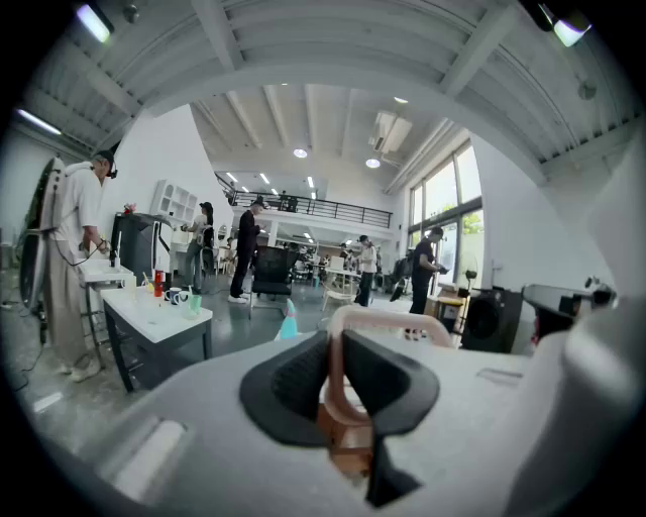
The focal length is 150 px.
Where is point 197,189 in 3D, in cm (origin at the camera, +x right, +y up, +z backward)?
(-306.3, 154.5, -271.9)

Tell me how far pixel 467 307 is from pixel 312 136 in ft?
22.73

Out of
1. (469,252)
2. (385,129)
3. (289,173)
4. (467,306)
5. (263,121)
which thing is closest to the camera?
(467,306)

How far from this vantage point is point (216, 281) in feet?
9.72

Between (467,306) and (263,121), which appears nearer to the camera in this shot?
(467,306)

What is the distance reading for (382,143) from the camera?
373.1 cm

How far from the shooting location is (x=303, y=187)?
300.92 inches

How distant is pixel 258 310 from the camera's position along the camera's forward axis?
2.03 metres

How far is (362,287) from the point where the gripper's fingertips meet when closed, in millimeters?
3063

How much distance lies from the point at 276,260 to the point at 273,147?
260.52 inches

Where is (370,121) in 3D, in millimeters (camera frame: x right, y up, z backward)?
(1381, 4460, -4000)

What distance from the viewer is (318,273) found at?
211.18 inches

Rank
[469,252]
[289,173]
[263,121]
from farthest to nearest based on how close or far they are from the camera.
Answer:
[289,173]
[263,121]
[469,252]

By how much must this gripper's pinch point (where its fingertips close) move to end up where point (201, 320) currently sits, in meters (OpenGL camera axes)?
(-0.672, -0.284, -0.509)

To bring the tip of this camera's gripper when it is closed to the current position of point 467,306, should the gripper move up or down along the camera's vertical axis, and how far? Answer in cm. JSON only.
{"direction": "down", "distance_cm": 82.7}

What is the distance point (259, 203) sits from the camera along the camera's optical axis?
7.767ft

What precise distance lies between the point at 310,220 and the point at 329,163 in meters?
2.87

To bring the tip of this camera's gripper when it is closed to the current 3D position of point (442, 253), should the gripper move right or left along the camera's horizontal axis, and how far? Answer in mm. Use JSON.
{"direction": "right", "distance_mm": 3016}

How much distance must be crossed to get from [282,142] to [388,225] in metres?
5.94

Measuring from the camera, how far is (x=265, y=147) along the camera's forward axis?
597.9 cm

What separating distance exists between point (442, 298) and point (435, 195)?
10.973 ft

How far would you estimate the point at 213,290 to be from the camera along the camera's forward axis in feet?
7.70

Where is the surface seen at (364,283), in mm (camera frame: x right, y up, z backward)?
(726, -562, -3031)

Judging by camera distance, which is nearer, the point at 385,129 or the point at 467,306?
the point at 467,306

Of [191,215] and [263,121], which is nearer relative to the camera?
[191,215]

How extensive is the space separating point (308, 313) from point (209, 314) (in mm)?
1742

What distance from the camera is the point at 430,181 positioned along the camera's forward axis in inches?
167.93
